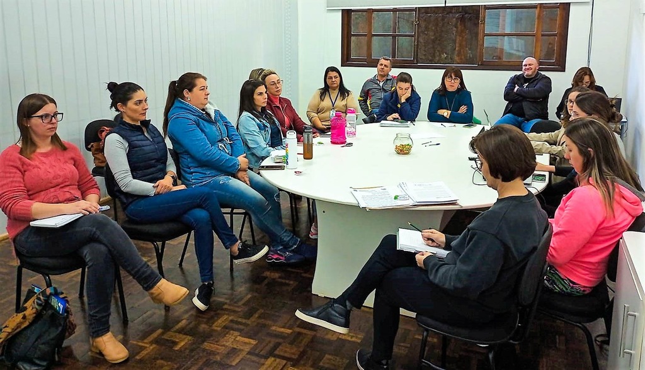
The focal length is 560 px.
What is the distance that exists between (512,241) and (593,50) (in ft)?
17.5

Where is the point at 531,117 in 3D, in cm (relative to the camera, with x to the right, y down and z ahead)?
(230, -74, 620)

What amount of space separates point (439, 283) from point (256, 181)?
196cm

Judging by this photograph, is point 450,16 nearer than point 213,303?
No

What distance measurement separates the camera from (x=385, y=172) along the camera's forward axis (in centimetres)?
324

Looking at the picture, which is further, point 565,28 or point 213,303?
point 565,28

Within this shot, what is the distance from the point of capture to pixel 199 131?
338 centimetres

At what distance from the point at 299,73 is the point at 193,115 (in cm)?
463

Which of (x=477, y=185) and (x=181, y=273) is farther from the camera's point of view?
(x=181, y=273)

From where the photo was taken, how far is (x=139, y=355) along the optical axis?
258 cm

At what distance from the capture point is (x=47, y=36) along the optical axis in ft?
14.2

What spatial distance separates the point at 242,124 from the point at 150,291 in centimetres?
154

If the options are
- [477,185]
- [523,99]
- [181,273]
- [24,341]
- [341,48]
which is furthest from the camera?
[341,48]

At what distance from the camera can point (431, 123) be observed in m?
5.43

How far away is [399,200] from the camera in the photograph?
8.63 ft

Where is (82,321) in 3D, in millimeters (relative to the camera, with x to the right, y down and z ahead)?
(-1228, 702, 2893)

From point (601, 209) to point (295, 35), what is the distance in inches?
242

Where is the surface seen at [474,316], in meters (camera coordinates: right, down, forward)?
(0.55, 0.47, 2.04)

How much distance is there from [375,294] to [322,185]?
794 millimetres

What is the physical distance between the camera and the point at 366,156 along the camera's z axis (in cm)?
372

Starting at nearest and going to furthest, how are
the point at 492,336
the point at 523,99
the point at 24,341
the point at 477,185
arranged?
the point at 492,336 < the point at 24,341 < the point at 477,185 < the point at 523,99

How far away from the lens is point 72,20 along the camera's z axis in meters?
4.52

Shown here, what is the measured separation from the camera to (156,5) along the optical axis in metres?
5.37
